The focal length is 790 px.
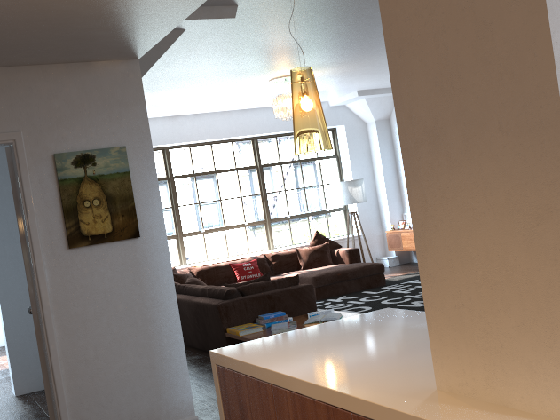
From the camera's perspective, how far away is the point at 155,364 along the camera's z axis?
5199 millimetres

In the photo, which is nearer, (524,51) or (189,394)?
(524,51)

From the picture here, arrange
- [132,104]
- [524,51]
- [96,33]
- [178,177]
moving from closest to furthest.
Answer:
1. [524,51]
2. [96,33]
3. [132,104]
4. [178,177]

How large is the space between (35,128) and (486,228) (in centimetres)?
374

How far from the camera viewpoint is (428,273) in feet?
6.89

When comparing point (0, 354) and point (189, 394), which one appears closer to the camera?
point (189, 394)

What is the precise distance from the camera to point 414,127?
206 centimetres

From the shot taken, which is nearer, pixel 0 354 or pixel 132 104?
pixel 132 104

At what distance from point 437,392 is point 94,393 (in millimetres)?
3390

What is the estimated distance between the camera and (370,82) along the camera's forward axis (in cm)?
1187

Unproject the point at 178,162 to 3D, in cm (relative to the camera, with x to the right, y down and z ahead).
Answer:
(-163, -76, 1281)

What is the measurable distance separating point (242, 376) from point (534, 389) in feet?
4.71

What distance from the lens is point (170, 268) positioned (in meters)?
5.28

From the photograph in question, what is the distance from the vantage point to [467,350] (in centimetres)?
199

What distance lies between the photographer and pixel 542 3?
160cm

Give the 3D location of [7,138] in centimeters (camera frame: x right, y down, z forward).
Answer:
(-166, -43, 488)

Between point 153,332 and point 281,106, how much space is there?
5.48 meters

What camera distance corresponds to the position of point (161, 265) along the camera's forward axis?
17.2 feet

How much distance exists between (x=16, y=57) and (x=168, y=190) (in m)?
8.01

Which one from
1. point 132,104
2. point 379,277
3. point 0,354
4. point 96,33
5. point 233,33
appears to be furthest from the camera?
point 379,277

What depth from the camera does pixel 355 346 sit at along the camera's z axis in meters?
2.90

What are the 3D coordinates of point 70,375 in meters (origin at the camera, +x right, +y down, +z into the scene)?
(-1.31, 1.03, 4.97)

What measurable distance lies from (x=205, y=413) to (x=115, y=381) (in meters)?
0.88
